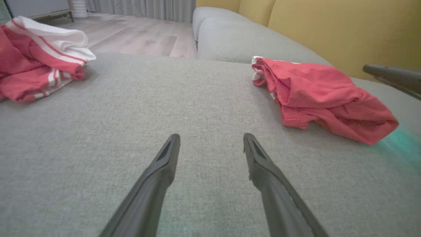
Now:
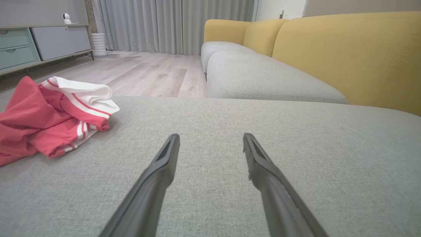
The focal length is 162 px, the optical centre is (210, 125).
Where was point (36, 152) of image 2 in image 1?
[2, 98]
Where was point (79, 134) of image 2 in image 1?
[50, 80]
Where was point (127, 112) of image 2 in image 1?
[106, 65]
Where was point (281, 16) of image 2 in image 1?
out of view
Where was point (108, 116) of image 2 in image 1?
[82, 63]
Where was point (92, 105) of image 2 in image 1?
[65, 52]
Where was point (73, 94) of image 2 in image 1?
[42, 38]
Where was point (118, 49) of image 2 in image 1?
[100, 11]
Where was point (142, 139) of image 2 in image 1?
[121, 89]
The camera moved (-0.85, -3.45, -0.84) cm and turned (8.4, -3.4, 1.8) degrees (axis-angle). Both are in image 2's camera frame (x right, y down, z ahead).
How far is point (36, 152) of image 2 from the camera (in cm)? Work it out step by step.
Same point in image 1: (2, 98)
Lens distortion: too large to triangulate
Depth by eye ~ 21.0 cm
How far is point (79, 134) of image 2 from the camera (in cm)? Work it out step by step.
Same point in image 1: (50, 80)
Lens distortion: too large to triangulate
Depth by eye ~ 22.5 cm
